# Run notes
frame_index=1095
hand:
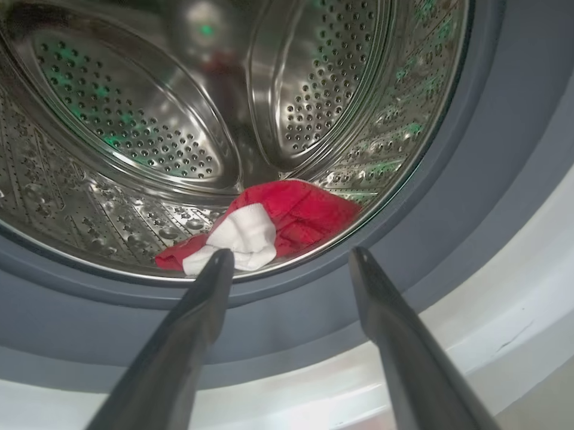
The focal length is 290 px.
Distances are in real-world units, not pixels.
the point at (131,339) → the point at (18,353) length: 65 mm.
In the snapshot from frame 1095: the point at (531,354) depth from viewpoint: 188 mm.
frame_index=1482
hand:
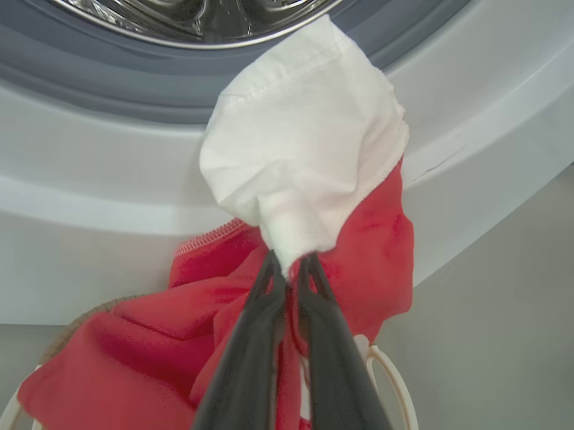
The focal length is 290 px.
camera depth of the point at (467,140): 174 mm.
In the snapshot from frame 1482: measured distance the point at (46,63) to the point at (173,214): 113 mm.
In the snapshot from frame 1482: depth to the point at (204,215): 211 mm.
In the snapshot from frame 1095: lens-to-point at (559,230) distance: 134 mm.
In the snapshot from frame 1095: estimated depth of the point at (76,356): 180 mm.
